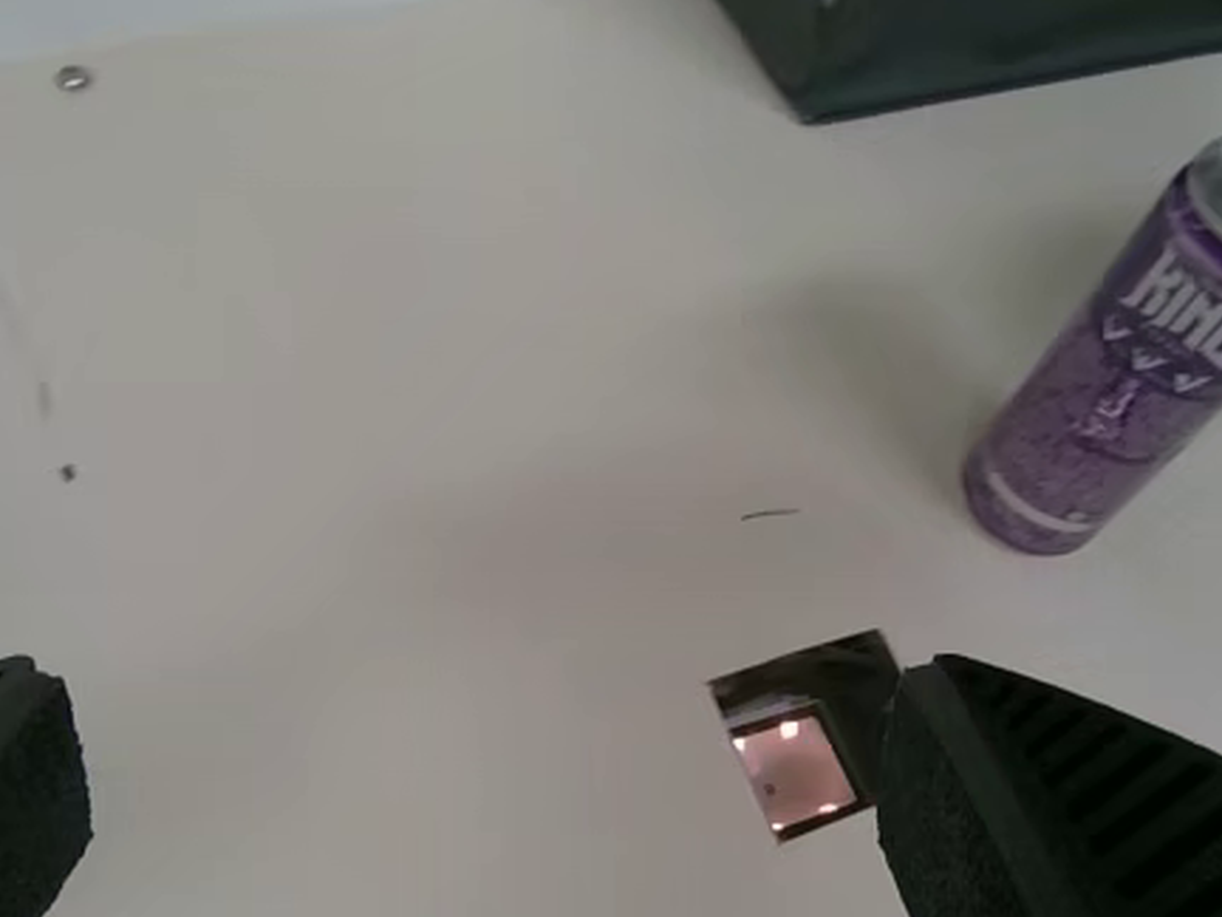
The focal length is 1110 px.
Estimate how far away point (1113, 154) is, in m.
0.536
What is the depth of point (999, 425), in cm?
40.5
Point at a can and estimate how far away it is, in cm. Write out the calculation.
Position in the image: (1169, 352)
Edge pixels: (1097, 286), (1221, 410)
Size in pixels = sqrt((1221 - 1097)^2 + (410 - 286)^2) = 175 px
Real size: about 5.4 cm
Distance = focal length * real size / size in pixels = 1110 * 5.4 / 175 = 34.3 cm
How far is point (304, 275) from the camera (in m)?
0.445
